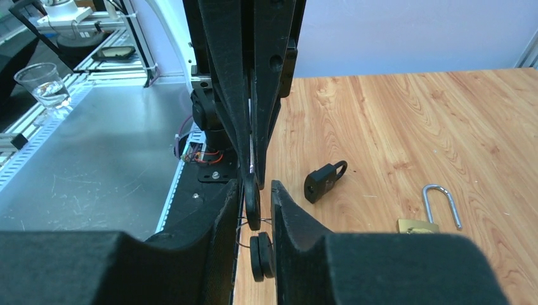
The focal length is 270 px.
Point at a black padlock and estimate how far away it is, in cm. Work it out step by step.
Position in the image: (320, 180)
Opposite edges: (304, 194), (345, 161)
Size in the image = √((345 - 304)² + (194 - 161)²) = 53 px
True size ≈ 8.8 cm
Depth = focal length × true size / size in the image = 270 × 8.8 / 53 = 44.8 cm
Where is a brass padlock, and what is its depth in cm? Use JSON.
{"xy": [410, 225], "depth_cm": 39.6}
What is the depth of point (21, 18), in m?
1.225
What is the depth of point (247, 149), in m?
0.171
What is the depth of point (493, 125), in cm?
55.3
